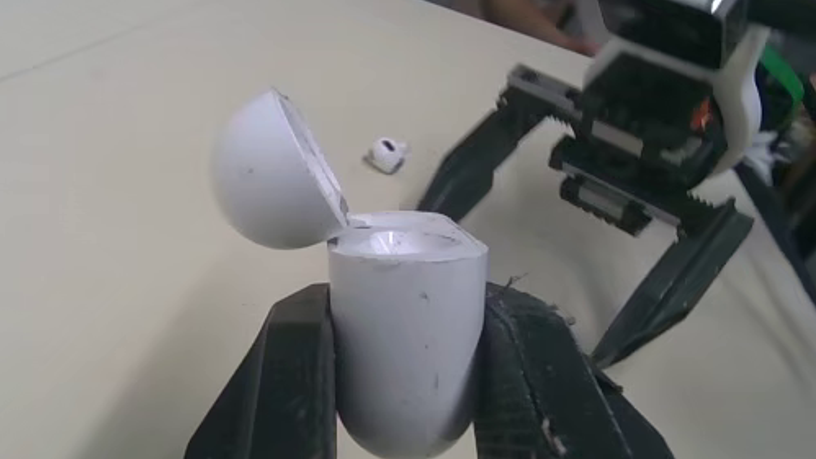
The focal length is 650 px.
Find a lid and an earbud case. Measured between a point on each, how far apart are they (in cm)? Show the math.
Lid: at (273, 172), depth ≈ 8.1 cm
Earbud case: at (404, 352), depth ≈ 7.5 cm
Difference in the image plane ≈ 2.7 cm
Depth difference = 8.1 − 7.5 = 0.6 cm
Total distance = √(difference in the image plane² + depth difference²) = √(2.7² + 0.6²) = 2.8 cm
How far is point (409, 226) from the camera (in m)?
0.084
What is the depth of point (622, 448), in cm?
6.2
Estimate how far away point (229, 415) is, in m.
0.067
